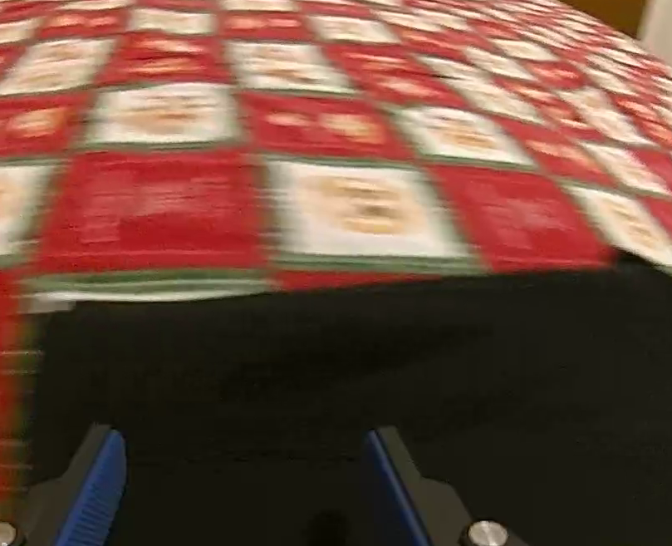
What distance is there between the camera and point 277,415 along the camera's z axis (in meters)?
0.139

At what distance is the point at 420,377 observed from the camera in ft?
0.517

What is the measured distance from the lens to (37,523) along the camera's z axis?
67 millimetres

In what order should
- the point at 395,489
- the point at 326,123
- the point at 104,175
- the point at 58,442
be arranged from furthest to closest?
the point at 326,123, the point at 104,175, the point at 58,442, the point at 395,489

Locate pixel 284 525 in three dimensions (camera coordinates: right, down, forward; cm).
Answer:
(-1.1, 6.6, 12.1)

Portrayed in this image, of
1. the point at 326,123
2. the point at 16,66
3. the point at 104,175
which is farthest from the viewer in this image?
the point at 16,66

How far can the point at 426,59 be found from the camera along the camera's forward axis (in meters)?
0.487

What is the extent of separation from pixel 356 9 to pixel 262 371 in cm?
60.4

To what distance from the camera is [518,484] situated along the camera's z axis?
0.141 m

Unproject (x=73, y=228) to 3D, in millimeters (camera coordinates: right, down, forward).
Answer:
(-111, -20, 195)

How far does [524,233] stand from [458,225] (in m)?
0.038

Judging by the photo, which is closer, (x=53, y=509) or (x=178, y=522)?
(x=53, y=509)

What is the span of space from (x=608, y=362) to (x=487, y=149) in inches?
7.37

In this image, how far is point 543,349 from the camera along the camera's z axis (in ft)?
0.564

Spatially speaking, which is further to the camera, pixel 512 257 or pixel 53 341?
pixel 512 257

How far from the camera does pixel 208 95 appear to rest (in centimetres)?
30.6

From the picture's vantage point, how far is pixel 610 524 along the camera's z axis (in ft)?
0.437

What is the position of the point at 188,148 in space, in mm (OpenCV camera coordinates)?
(-76, -67, 255)

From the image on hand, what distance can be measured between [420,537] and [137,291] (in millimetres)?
138

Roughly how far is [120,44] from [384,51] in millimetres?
253

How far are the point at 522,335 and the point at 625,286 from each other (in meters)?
0.074

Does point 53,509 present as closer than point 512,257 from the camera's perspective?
Yes

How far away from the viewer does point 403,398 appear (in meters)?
0.152
